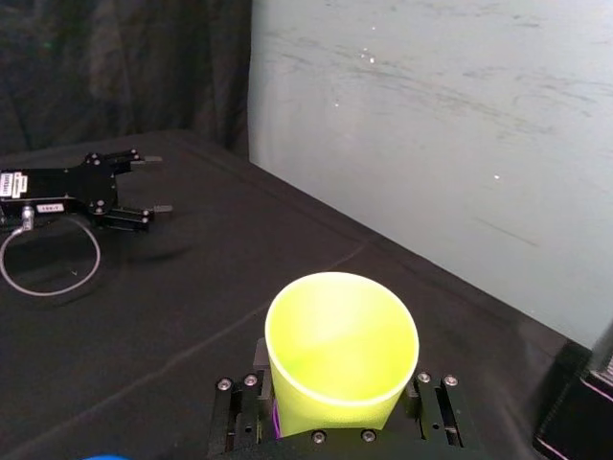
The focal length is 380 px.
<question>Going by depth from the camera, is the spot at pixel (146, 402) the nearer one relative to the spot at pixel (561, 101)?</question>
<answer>yes</answer>
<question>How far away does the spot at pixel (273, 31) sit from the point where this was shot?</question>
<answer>0.960 m</answer>
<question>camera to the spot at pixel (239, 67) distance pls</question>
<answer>0.899 m</answer>
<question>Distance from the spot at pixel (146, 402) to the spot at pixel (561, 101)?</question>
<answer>0.654 m</answer>
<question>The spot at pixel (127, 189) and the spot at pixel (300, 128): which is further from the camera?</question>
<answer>the spot at pixel (300, 128)</answer>
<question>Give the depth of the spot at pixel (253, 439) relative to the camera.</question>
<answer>0.138 m</answer>
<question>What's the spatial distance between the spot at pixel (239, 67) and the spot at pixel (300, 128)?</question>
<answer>0.212 m</answer>
